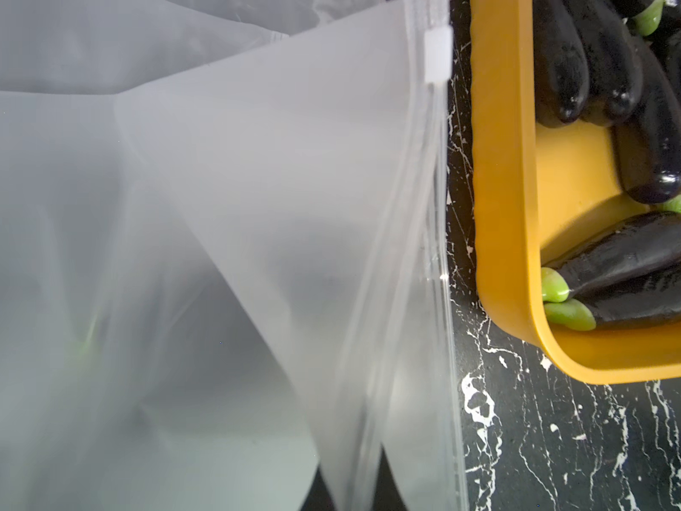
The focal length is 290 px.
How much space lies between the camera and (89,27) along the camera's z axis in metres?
0.16

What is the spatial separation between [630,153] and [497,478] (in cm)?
26.9

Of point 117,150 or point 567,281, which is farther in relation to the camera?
point 567,281

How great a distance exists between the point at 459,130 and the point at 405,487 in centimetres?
25.0

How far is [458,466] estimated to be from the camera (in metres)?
0.22

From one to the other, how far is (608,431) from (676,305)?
11.9cm

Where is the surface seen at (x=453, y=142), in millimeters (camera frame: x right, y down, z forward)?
(87, -82, 214)

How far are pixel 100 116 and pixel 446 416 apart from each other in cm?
28.3

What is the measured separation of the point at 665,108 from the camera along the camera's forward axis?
20.6 centimetres

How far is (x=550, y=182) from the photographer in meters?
0.23

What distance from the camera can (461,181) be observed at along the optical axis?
21.6 cm

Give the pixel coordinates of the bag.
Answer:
(219, 221)

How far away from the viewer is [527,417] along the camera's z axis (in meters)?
0.23

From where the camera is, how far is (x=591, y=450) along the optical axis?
9.54 inches

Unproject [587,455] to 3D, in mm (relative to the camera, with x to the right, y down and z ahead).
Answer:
(215, 163, 241)

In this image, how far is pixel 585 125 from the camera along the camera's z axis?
0.23 meters

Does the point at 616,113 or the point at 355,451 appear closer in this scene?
the point at 355,451

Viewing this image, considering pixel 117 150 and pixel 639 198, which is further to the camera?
pixel 639 198

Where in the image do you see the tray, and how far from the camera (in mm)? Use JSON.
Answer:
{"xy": [502, 176], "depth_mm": 166}
